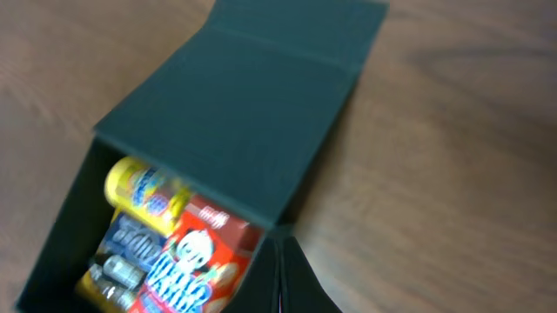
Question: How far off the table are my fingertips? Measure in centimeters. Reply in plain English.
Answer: The tips are 18.7 cm up.

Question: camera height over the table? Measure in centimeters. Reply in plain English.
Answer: The camera is at 28.2 cm.

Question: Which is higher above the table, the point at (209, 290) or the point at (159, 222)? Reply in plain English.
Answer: The point at (209, 290) is higher.

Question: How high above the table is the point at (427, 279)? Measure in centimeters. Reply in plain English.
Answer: It's 0.0 cm up.

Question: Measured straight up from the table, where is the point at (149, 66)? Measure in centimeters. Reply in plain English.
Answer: It's 0.0 cm up.

